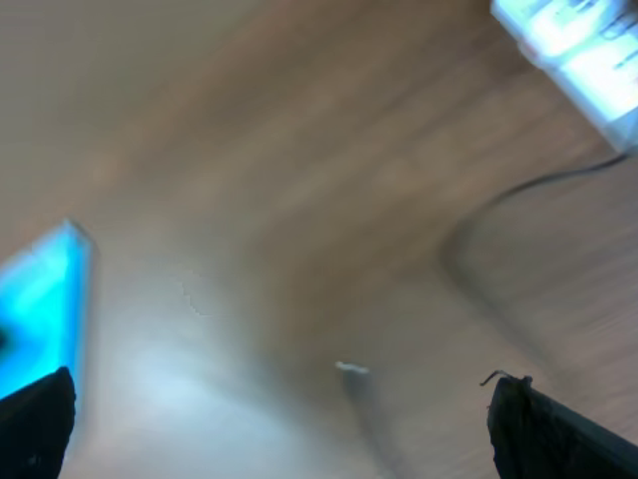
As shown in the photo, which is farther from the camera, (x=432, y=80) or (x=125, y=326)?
(x=125, y=326)

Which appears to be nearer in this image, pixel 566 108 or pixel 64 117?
pixel 566 108

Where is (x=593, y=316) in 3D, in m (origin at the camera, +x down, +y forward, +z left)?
(0.067, 0.399, -0.241)

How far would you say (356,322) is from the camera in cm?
45.5

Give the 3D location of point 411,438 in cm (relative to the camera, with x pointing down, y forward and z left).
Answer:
(19.1, 42.1, -8.8)

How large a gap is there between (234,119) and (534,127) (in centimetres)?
34.0

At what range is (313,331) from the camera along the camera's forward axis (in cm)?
46.6

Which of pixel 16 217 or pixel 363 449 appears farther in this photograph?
pixel 16 217

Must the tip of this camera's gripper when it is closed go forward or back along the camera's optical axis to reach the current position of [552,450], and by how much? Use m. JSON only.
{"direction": "back", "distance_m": 0.017}

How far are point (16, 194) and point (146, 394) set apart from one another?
0.379 metres

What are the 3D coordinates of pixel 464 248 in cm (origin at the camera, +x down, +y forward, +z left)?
(0.8, 43.9, -14.3)

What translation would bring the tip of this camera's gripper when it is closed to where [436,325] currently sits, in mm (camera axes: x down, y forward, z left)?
(49, 339, -122)

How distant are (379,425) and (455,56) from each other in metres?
0.394

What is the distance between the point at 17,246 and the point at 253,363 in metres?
0.429

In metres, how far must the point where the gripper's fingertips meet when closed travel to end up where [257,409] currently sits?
0.407

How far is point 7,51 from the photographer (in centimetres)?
44.0

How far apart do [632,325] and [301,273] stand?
0.304 m

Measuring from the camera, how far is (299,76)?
20.79 inches

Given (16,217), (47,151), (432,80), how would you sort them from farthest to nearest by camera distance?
(16,217) > (47,151) > (432,80)

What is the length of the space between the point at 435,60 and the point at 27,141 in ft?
1.750

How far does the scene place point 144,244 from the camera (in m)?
0.550

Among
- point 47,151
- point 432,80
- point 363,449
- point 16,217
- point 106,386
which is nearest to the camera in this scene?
point 363,449

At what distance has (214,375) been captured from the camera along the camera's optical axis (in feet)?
1.604

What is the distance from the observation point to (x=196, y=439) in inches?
18.94

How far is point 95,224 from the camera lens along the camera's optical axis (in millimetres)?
581

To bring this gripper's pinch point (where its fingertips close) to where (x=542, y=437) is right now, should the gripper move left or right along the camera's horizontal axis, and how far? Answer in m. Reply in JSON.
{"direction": "right", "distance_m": 0.048}

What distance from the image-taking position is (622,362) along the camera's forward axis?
1.271 ft
